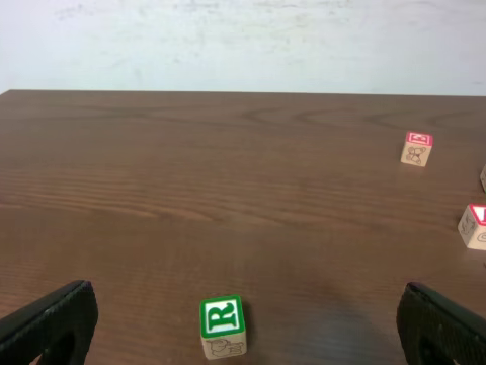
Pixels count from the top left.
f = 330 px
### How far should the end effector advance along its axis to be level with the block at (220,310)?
9.8 centimeters

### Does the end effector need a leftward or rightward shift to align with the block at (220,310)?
left

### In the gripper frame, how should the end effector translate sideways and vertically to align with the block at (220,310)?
1.6 centimeters to the left, 11.1 centimeters down

